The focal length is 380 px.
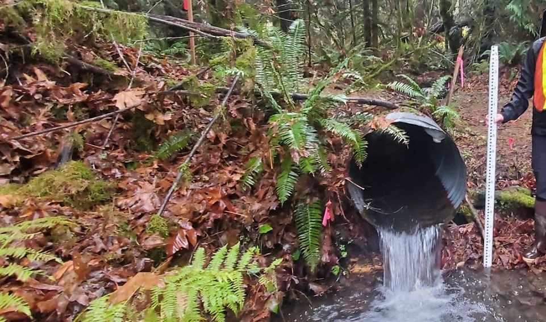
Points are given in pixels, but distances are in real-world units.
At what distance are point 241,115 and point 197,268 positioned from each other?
2.50 metres

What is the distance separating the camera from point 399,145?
6547mm

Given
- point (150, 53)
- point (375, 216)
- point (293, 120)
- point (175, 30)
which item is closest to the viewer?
point (293, 120)

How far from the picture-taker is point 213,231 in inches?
138

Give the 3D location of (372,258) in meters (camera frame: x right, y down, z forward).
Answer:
(1.21, 1.18, 4.62)

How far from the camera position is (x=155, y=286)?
2145 millimetres

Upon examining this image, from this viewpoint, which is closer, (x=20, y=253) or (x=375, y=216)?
(x=20, y=253)

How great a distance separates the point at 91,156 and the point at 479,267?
4.39 metres

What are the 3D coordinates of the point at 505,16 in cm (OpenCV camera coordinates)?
(595, -371, 976)

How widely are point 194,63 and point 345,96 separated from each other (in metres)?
2.91

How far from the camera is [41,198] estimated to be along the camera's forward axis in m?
3.02

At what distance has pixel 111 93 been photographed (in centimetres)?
451

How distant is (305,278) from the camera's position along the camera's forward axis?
413 centimetres

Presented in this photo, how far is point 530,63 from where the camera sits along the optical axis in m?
3.97

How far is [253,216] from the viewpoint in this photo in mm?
3773

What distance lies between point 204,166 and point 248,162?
456 mm

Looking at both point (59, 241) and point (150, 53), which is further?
point (150, 53)

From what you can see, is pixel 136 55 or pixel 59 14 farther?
pixel 136 55

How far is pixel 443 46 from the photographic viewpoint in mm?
12531

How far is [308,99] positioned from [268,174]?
0.97 m

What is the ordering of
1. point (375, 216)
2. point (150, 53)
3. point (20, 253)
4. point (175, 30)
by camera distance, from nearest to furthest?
point (20, 253), point (375, 216), point (150, 53), point (175, 30)

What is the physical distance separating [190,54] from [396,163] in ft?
13.5

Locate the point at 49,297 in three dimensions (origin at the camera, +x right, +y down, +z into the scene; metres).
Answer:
(-1.33, 0.82, 2.27)
